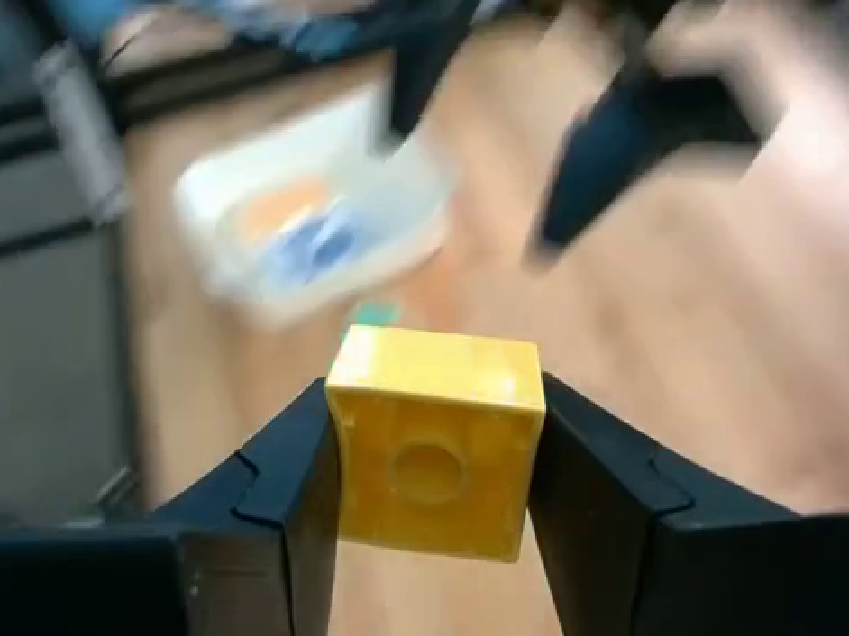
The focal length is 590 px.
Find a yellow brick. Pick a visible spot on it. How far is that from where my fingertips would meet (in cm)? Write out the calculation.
Where the fingertips would meet: at (441, 410), depth ≈ 10.9 cm
Yellow brick: at (435, 444), depth ≈ 8.6 cm
Forward = object depth - fingertip depth = 8.6 - 10.9 = -2.3 cm
Right of the fingertips ≈ -0.3 cm
Down from the fingertips ≈ 0.1 cm
Distance = √(forward² + right² + down²) = √((-2.3)² + (-0.3)² + 0.1²) = 2.3 cm
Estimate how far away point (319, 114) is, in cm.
51.1
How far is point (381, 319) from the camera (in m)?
0.497
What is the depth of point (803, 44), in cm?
60.9
